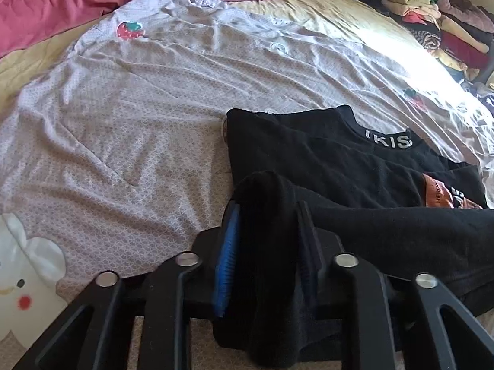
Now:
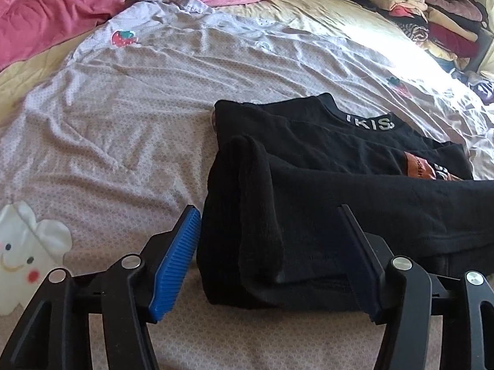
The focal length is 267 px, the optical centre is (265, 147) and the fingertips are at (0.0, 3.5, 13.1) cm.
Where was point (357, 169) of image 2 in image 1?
[376, 194]
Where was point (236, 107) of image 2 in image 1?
[250, 118]
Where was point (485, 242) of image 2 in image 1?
out of view
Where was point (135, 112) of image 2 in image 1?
[138, 117]
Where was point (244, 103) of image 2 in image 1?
[259, 113]
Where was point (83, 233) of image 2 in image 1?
[77, 257]
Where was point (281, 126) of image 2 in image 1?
[299, 142]
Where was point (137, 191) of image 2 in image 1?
[138, 211]
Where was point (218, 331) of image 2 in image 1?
out of view
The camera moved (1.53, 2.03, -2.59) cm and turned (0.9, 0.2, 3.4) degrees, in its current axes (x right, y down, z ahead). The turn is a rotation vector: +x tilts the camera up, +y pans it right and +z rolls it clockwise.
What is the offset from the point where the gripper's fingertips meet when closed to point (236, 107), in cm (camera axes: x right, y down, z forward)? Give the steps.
Same point in image 1: (250, 118)
Lens distortion: small
Corrected for the turn = (250, 118) rotated by (-0.9, -0.2, -3.4) degrees = (248, 123)
Shift in y = 123 - 107 = 16 px
Pixels from centre = 123 - 147 = -24 px
Depth = (focal length * move down - pixels from centre * move ahead) / shift = (267 * 2.03 - (-24) * (-2.59)) / 16 = (542.01 - 62.16) / 16 = 479.85 / 16 = 30.0 cm
Right of the camera = (x - centre x) * depth / focal length = (236 - 265) * 30.0 / 267 = -3.3 cm
Down from the camera = (y - centre y) * depth / focal length = (107 - 147) * 30.0 / 267 = -4.5 cm
Offset = (right, down, depth) - fingertips = (-3.3, -4.5, 30.0) - (0.0, 3.5, 13.1) = (-3.3, -8.0, 16.9) cm
Would closing now pinch that exact spot? no
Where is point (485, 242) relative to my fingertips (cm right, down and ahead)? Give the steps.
Same point in image 1: out of view, so can't triangulate
Depth by eye ~ 18.7 cm
Right of the camera ~ 22.2 cm
Down from the camera ~ 9.6 cm
Offset = (right, down, depth) - fingertips = (22.2, 9.6, 18.7) - (0.0, 3.5, 13.1) = (22.2, 6.1, 5.6) cm
Would closing now pinch that exact spot? no
